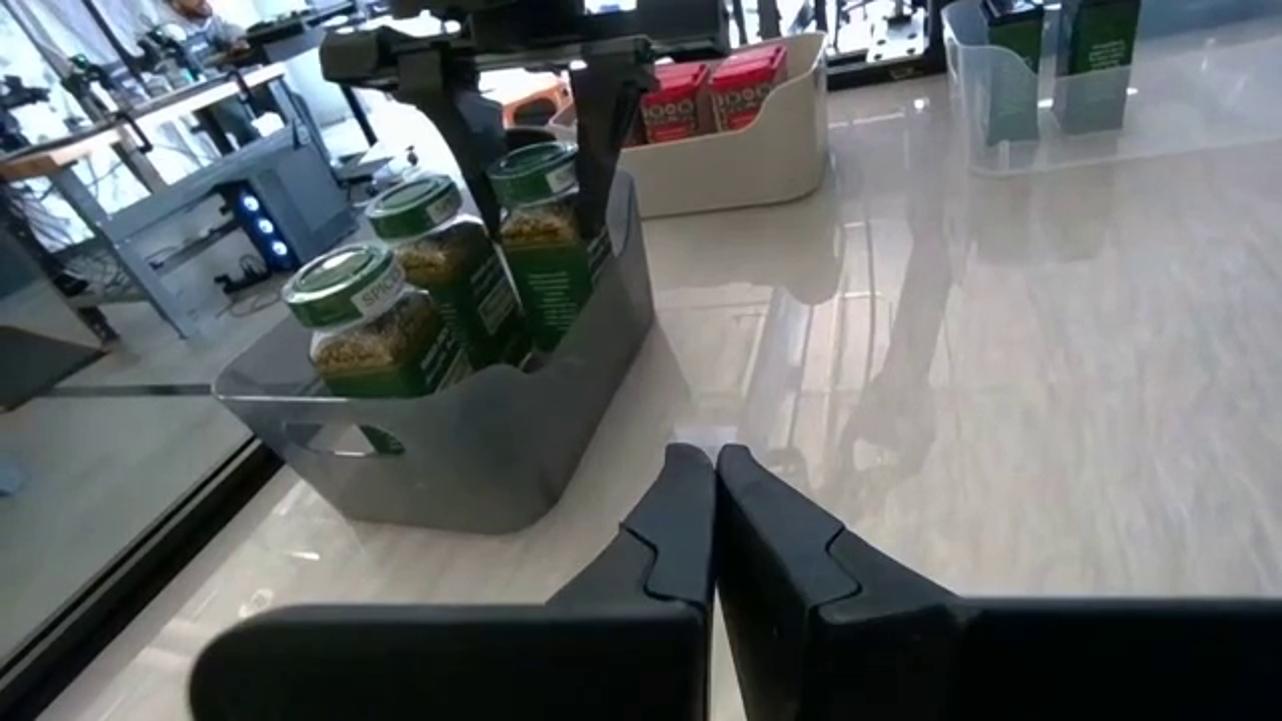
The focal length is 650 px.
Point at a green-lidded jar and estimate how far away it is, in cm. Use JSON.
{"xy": [433, 237], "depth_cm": 31.6}
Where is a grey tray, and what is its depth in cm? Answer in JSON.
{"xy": [495, 433], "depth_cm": 26.2}
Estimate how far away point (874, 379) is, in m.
0.335
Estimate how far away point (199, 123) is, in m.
2.909
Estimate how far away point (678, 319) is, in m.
0.427
